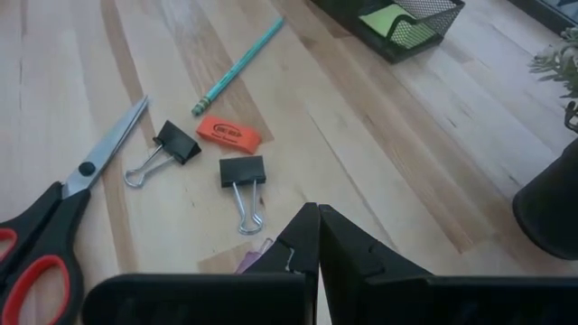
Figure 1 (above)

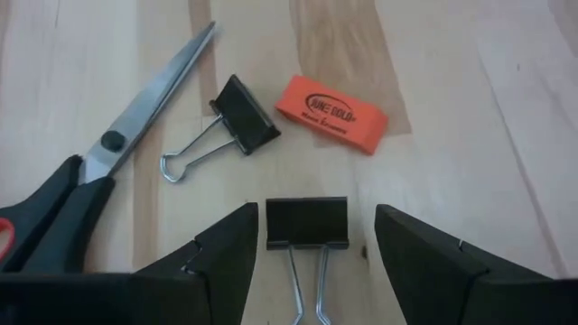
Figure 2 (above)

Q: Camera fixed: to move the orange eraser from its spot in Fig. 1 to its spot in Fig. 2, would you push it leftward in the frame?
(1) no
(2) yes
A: (1) no
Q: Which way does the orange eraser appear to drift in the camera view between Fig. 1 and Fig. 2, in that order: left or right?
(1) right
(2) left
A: (1) right
